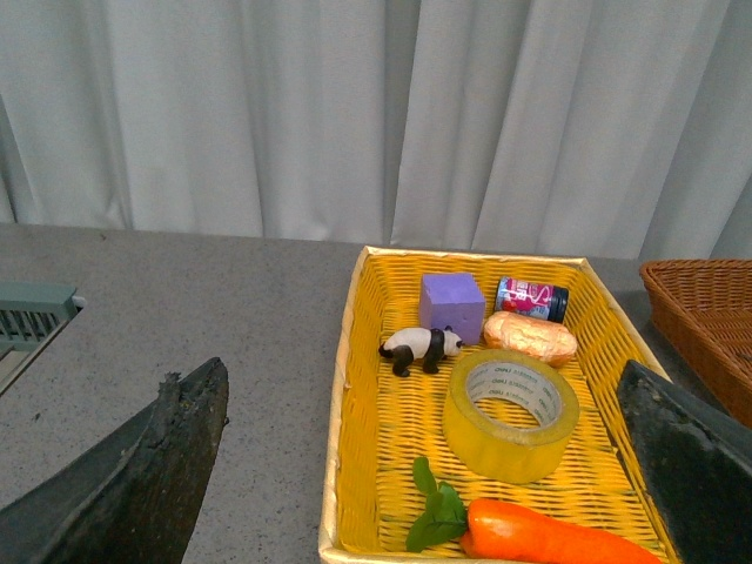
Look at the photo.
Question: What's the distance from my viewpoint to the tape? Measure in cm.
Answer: 36.2 centimeters.

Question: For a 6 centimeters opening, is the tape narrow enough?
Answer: No.

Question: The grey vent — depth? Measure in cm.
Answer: 57.9 centimeters.

